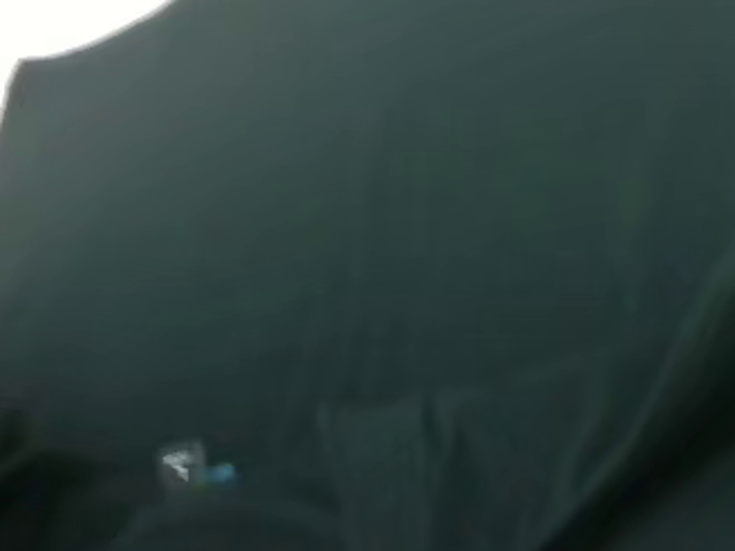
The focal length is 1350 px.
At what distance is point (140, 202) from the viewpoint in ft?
1.803

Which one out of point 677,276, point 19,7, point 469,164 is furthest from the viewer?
point 19,7

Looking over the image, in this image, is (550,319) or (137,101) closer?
(550,319)

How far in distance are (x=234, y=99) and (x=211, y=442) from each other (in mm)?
179

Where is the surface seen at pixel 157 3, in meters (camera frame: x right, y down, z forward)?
(-0.098, -0.128, 0.667)

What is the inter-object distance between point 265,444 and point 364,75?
157mm

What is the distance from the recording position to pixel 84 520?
43.7cm

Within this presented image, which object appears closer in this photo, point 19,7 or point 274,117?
point 274,117

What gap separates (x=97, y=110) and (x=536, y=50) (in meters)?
0.259

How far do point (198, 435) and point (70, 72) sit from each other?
306 millimetres

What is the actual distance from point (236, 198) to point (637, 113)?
16.9 centimetres

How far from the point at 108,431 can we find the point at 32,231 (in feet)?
0.531

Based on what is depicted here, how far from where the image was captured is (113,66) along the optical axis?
655 mm

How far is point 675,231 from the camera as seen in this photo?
0.356 m

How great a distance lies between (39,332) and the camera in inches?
20.96

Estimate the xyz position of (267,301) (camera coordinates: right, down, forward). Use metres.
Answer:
(-0.032, 0.009, 0.448)

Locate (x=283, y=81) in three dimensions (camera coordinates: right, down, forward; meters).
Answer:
(-0.032, -0.075, 0.538)

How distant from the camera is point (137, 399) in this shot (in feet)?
1.510

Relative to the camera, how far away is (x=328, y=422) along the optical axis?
0.396 metres

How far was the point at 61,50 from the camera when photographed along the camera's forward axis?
2.324 ft

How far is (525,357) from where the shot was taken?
0.369m

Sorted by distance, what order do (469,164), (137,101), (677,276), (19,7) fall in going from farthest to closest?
(19,7) → (137,101) → (469,164) → (677,276)
